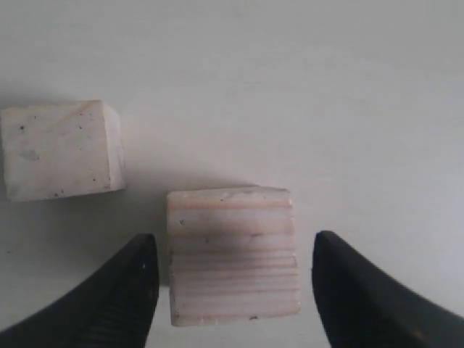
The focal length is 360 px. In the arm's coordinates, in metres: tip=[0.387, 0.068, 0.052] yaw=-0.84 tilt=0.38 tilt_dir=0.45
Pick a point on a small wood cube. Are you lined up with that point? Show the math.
Small wood cube: at (234, 270)
Where the gripper would land: (229, 248)
Offset right in the picture ≈ 0.002 m
Offset up in the picture ≈ -0.008 m
Picture right, in the arm's axes = (cos(yaw), sin(yaw)) = (cos(-0.84), sin(-0.84)) = (0.667, -0.745)
Picture up, in the arm's axes = (-sin(yaw), cos(yaw)) = (0.745, 0.667)
Move = offset right × picture right + offset up × picture up = 0.002 × (0.667, -0.745) + (-0.008) × (0.745, 0.667) = (-0.005, -0.007) m
Target = tip + move = (0.387, 0.068) + (-0.005, -0.007) = (0.382, 0.061) m
Distance to move = √((-0.005)² + (-0.007)²) = 0.009 m
Lined up (within 0.02 m)? 0.009 < 0.02, so yes
